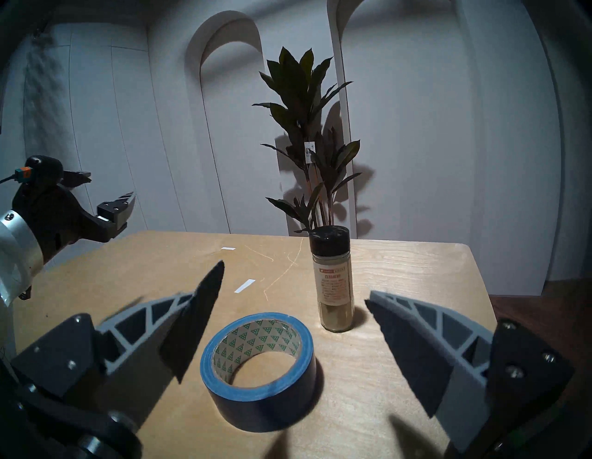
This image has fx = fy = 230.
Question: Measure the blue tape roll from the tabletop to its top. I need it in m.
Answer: 0.047

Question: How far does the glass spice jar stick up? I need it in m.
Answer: 0.118

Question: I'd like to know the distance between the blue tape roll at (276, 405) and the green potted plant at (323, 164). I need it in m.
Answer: 1.386

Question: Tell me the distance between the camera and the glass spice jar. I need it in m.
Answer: 0.218

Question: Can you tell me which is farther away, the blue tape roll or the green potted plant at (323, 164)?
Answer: green potted plant

